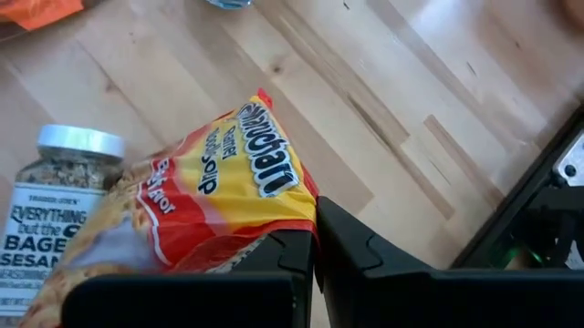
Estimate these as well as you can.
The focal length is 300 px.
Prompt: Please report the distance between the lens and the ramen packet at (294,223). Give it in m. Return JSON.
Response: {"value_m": 0.081}

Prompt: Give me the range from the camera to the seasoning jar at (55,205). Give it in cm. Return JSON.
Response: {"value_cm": 15.5}

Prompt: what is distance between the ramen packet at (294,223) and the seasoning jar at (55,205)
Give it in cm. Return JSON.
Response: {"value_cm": 14.5}

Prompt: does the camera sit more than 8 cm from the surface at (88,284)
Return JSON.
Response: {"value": false}

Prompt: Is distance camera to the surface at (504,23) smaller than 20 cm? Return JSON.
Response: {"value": false}

